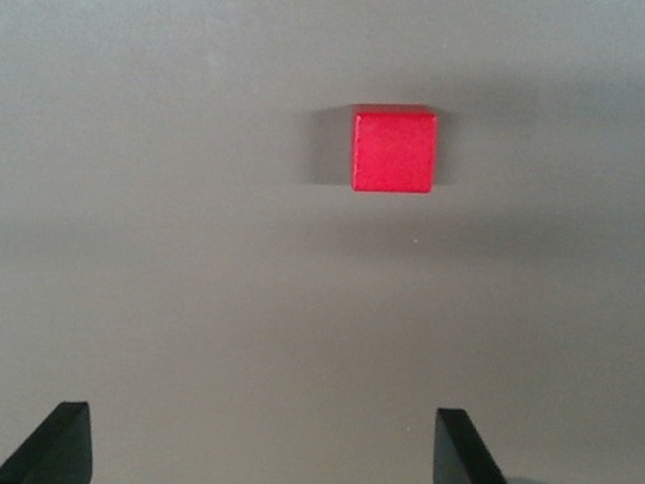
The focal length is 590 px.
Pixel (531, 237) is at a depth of 429 mm.
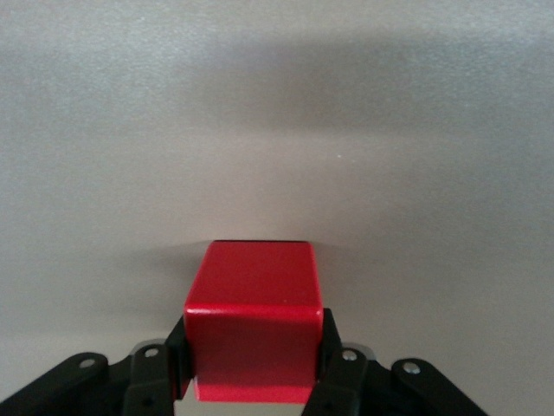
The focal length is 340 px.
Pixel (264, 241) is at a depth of 161 mm.
